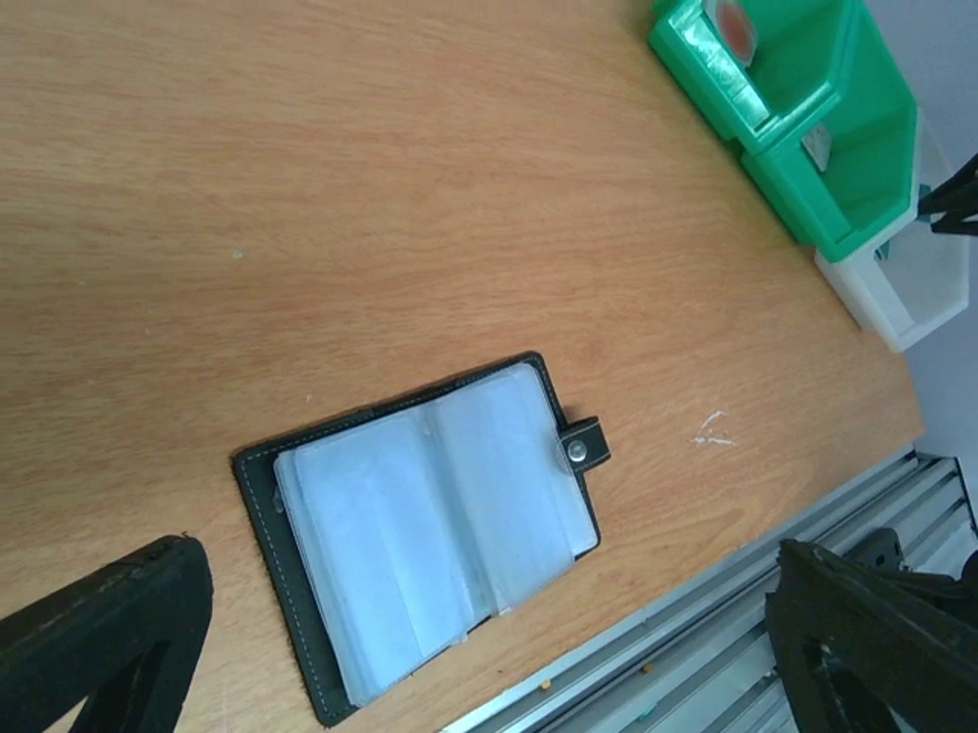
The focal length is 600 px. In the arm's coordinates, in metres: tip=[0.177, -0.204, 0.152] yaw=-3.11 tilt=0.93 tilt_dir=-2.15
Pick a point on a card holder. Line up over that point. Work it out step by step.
Card holder: at (419, 512)
Spot straight below the gripper: (233, 543)
Error right in the picture: about 0.066 m
Error up in the picture: about 0.012 m
Picture right, in the arm's axes = (cos(yaw), sin(yaw)) = (cos(-3.11), sin(-3.11)) = (-1.000, -0.032)
Picture up, in the arm's axes = (-sin(yaw), cos(yaw)) = (0.032, -1.000)
Move = error right * picture right + error up * picture up = 0.066 * (-1.000, -0.032) + 0.012 * (0.032, -1.000) = (-0.066, -0.014) m
Target = tip + move = (0.177, -0.204) + (-0.066, -0.014) = (0.111, -0.218) m
Distance to move = sqrt((-0.066)^2 + (-0.014)^2) = 0.067 m
Lined up before the move (within 0.02 m)? 0.067 >= 0.02, so no
